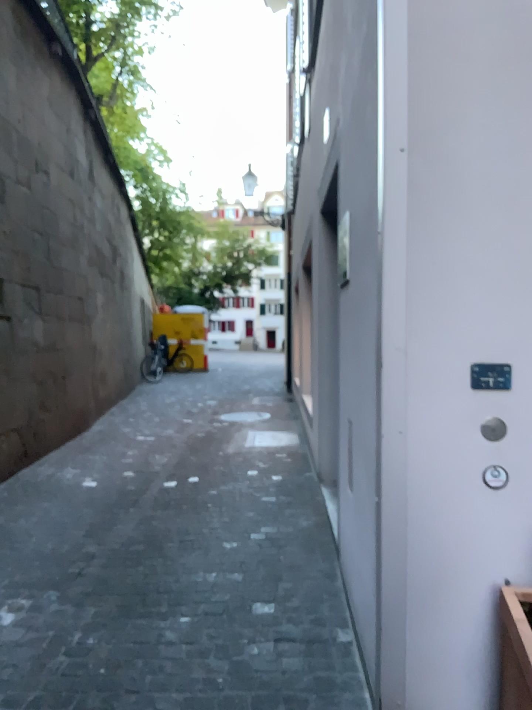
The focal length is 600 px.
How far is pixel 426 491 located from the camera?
1775 mm

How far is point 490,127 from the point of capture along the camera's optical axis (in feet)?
5.64

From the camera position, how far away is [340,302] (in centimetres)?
259

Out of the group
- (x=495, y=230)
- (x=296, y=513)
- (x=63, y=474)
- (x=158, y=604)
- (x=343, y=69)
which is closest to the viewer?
(x=495, y=230)

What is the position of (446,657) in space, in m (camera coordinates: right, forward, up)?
(0.54, 1.77, -0.92)

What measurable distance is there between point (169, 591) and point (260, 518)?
1.01 metres

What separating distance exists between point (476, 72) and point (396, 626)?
165 centimetres

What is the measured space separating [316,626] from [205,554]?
0.95 m

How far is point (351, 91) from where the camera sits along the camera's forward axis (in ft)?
7.32

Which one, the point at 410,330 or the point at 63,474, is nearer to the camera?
the point at 410,330

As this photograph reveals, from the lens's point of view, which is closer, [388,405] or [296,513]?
[388,405]

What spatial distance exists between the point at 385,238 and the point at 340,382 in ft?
3.11

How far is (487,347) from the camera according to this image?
1.73 m

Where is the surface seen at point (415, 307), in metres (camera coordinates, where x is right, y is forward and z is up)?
(0.45, 1.78, 0.12)

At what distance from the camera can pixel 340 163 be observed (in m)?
2.38

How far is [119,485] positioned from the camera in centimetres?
451

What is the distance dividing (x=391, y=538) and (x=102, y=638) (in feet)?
4.54

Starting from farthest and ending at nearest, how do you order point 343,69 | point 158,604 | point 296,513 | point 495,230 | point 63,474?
point 63,474 > point 296,513 > point 158,604 > point 343,69 > point 495,230

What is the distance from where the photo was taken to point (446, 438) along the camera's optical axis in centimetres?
176

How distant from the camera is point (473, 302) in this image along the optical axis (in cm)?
174

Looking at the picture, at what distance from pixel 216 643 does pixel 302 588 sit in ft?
1.91

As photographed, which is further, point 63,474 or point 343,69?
point 63,474

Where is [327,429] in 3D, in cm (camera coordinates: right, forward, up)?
(41, 396, -55)
